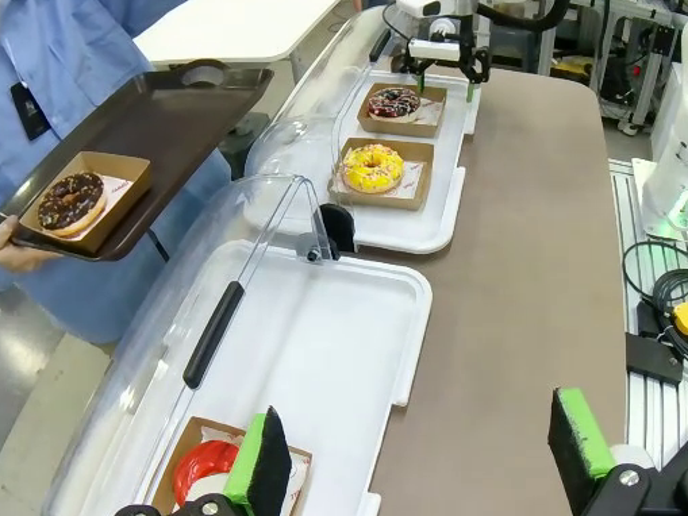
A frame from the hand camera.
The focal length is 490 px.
With the spot at pixel [323, 293] as zero, what's the depth of the spot at pixel [54, 447]? In cm, please. Roughly is fine. Answer in a sentence. -> The depth offset of the spot at pixel [54, 447] relative to the spot at pixel [323, 293] is 77 centimetres.
What distance is the brown table near [523, 277] from the camera at? In cm, please. Roughly is fine. Answer in a sentence. -> The distance between the lens and the brown table near [523, 277] is 61 centimetres.
Determine whether the spot at pixel [671, 52] or the spot at pixel [522, 42] is closer to the camera. Answer in a sentence. -> In the comparison between the spot at pixel [671, 52] and the spot at pixel [522, 42], the closer to the camera is the spot at pixel [671, 52].
How far off is the spot at pixel [152, 345] from whoever took this picture? In cm, please. Roughly is fine. Answer in a sentence. -> The camera depth at the spot at pixel [152, 345] is 39 centimetres.
Measure how far the brown table near [523, 277] and the spot at pixel [152, 345] are from each other. In cm, please. Roughly is fine. Answer in a sentence. -> distance from the brown table near [523, 277] to the spot at pixel [152, 345] is roughly 46 centimetres
What's the range from the camera to the spot at pixel [638, 139]? In cm, please. Roughly is fine. Answer in a sentence. -> The z-distance from the camera to the spot at pixel [638, 139] is 214 centimetres.
Say the depth of the spot at pixel [119, 126]. In cm, please. Roughly is fine. Answer in a sentence. -> The spot at pixel [119, 126] is at a depth of 54 centimetres.
Next, the distance between the spot at pixel [522, 42] and the spot at pixel [323, 293]. In cm, please. Roughly is fine. Answer in a sentence. -> distance from the spot at pixel [522, 42] to the spot at pixel [323, 293] is roughly 202 centimetres
